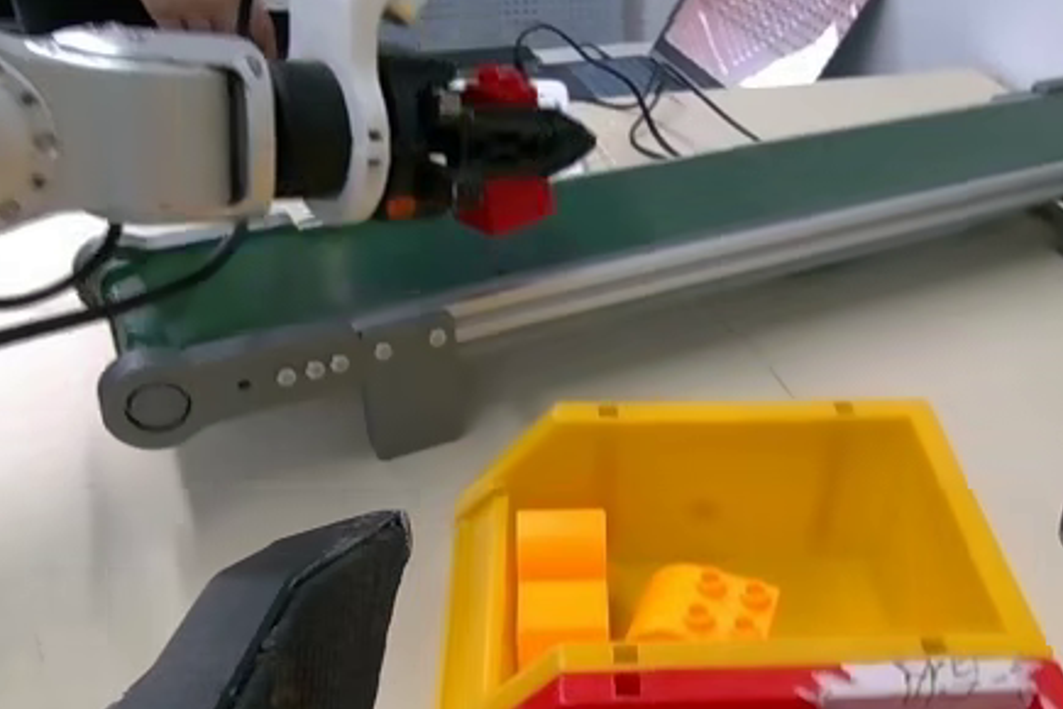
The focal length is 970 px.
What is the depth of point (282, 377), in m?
0.377
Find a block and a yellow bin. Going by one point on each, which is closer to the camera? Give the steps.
Block: pixel (695, 602), depth: about 32.4 cm
Yellow bin: pixel (841, 504), depth: about 37.5 cm
Compare the depths: 32.4 < 37.5
Answer: block
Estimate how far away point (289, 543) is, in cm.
8.4
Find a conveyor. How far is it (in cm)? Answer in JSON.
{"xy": [375, 309], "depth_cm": 39.4}
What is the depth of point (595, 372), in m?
0.497
